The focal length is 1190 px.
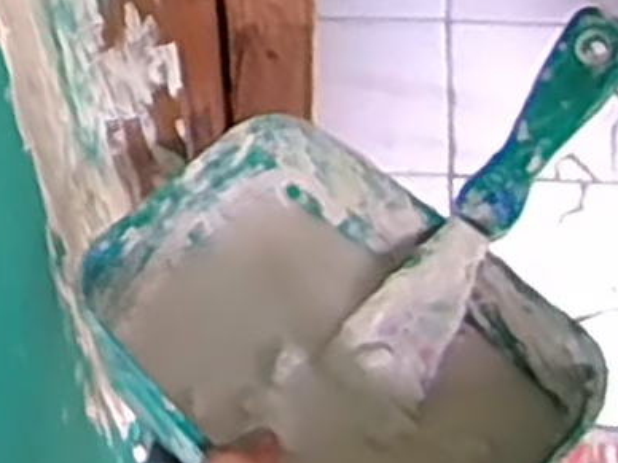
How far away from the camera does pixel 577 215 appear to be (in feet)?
6.151

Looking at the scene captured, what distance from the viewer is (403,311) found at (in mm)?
519

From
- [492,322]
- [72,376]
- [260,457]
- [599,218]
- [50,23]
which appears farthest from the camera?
[599,218]

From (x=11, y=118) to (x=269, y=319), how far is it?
0.520 feet

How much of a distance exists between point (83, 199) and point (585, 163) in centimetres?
139.5

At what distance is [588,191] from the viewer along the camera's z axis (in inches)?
73.79

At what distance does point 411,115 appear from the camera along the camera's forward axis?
1979 millimetres

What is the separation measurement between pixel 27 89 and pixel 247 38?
0.202 meters

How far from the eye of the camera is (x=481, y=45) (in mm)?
2026

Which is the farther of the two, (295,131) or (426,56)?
(426,56)

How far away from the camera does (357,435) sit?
1.673 ft

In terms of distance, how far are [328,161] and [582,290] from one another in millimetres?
1349

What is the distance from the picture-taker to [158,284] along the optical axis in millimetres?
554

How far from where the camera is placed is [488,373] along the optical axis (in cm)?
52.8

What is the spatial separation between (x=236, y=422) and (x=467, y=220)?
0.431 ft

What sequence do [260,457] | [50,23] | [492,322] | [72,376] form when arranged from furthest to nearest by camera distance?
[72,376] → [492,322] → [50,23] → [260,457]

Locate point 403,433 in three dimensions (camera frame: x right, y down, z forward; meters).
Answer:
(0.039, 0.084, 0.507)

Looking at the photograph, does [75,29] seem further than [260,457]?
Yes

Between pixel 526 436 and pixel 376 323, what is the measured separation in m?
0.077

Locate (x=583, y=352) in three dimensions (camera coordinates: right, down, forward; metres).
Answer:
(0.109, 0.048, 0.494)

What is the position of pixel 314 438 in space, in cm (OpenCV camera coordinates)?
(0.2, 8.7, 51.0)

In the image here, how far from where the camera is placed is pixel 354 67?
6.622 feet

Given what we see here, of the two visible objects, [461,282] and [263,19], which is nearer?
[461,282]
